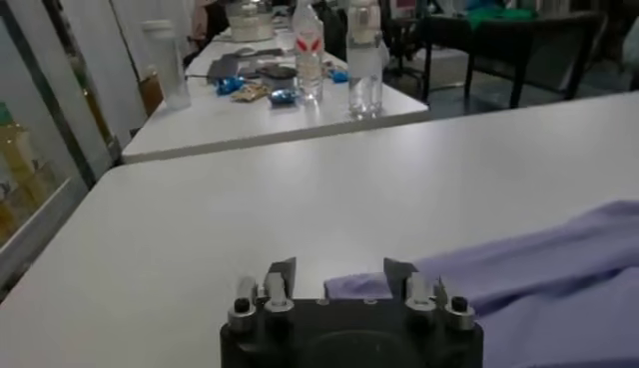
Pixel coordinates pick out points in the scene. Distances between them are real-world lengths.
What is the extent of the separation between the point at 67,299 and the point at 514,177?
50.2cm

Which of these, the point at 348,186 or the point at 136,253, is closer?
the point at 136,253

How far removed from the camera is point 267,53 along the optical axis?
4.754 feet

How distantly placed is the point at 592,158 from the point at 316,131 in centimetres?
42.4

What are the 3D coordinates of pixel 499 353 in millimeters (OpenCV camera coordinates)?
(121, 111, 220)

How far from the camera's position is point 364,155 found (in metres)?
0.50

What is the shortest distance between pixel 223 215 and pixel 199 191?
0.07 metres

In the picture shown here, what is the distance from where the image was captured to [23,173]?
1.727ft

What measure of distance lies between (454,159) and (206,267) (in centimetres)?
35.8

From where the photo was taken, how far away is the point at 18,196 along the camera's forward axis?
1.661ft

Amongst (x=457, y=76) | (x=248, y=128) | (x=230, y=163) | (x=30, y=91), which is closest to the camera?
(x=230, y=163)

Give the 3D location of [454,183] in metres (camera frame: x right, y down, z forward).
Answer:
(0.170, -0.007, 0.413)

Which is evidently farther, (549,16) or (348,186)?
(549,16)

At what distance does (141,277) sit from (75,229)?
0.474ft

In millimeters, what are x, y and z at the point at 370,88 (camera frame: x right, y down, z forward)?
(100, -196, 642)

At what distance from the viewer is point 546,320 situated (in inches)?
9.48

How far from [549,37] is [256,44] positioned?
1963 millimetres

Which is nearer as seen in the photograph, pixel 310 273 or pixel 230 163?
pixel 310 273

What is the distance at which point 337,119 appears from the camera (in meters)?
0.65

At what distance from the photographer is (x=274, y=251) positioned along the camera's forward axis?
32.6 centimetres

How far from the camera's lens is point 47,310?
0.28 meters

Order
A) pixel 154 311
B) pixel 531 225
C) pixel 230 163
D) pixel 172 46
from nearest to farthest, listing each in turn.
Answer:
pixel 154 311 → pixel 531 225 → pixel 230 163 → pixel 172 46

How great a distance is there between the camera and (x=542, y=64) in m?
2.38
